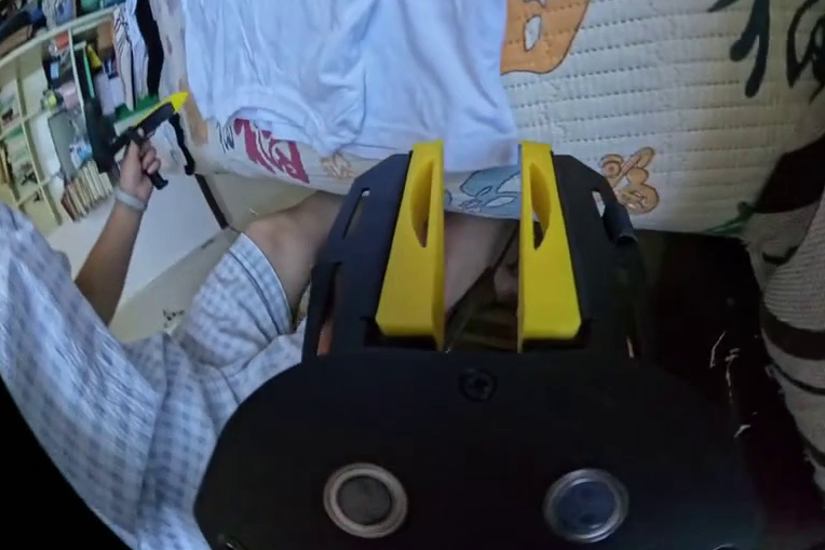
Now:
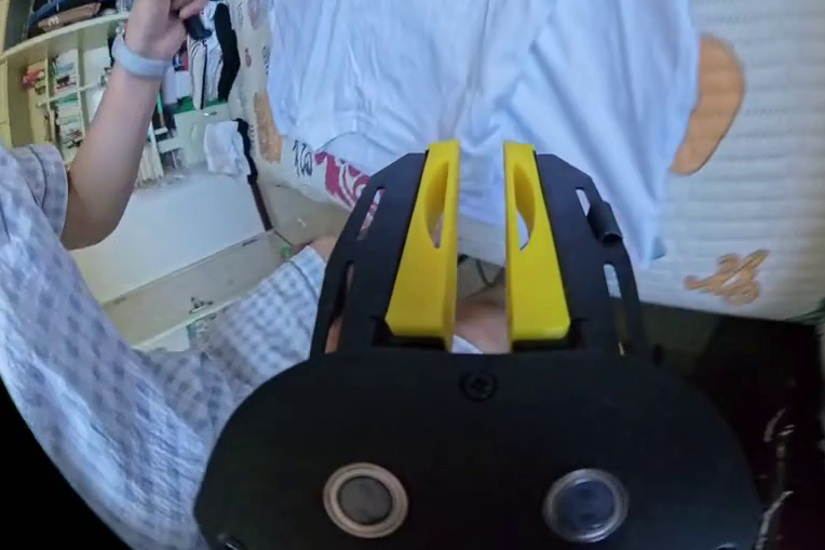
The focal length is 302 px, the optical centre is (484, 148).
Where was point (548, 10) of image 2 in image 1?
out of view
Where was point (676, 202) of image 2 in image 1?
[541, 104]
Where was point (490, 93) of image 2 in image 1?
[346, 27]
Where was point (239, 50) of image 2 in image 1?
[161, 39]
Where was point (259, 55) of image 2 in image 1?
[178, 40]
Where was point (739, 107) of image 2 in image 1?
out of view
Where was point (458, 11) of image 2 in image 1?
out of view
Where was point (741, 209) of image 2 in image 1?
[613, 104]
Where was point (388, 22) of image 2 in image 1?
out of view
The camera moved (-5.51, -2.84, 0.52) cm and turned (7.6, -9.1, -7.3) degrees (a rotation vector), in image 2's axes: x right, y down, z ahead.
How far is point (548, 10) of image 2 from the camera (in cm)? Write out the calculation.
In image 1: out of view, so can't triangulate
Depth ≈ 17.1 cm
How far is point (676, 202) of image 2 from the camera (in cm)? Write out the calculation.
In image 1: (541, 104)
Lens distortion: too large to triangulate
Depth ≈ 16.0 cm
